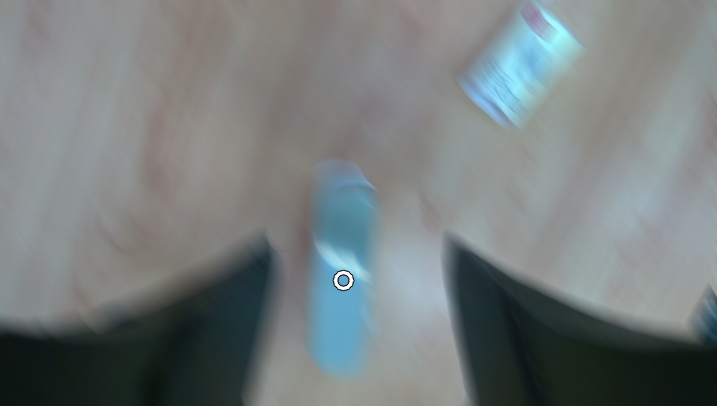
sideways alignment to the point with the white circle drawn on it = left by 0.9 cm
